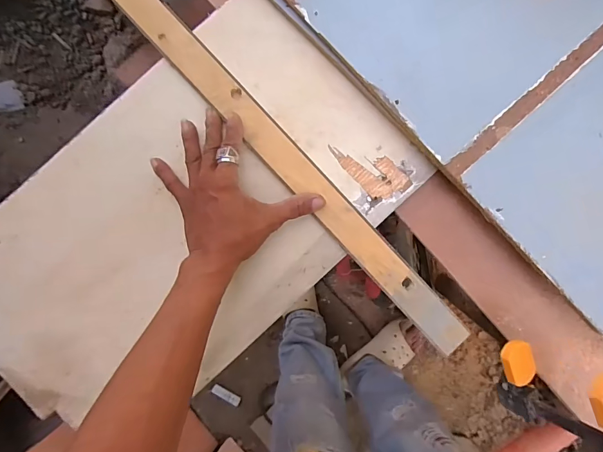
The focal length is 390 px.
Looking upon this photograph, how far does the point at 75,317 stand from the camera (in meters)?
0.463

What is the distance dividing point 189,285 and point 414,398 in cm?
65.0

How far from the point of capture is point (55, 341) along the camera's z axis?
452 millimetres

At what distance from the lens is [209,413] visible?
1.087 meters

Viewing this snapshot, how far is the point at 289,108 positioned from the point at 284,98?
1.3 centimetres

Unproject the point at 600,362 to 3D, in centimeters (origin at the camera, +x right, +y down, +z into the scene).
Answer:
(34.7, 15.9, 42.6)

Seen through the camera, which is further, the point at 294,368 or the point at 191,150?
the point at 294,368

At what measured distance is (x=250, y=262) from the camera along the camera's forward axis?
0.431m

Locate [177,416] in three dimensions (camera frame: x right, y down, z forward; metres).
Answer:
(-0.093, 0.144, 0.308)

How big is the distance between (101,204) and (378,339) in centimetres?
80.3

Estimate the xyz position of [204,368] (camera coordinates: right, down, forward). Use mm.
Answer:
(-105, 157, 443)

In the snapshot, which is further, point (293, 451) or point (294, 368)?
point (294, 368)

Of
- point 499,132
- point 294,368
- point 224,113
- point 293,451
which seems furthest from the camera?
point 294,368

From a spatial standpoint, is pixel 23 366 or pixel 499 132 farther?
pixel 23 366

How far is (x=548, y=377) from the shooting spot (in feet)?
1.435

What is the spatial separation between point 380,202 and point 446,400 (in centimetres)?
86.5

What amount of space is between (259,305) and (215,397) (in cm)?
79.2

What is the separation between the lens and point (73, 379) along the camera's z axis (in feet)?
1.507

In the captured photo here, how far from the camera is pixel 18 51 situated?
106.2 centimetres

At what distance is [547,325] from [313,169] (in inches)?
12.93

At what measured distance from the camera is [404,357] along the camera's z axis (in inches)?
40.24

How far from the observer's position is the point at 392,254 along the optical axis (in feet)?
1.372

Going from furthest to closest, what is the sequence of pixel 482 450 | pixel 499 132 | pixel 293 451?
pixel 482 450 > pixel 293 451 > pixel 499 132
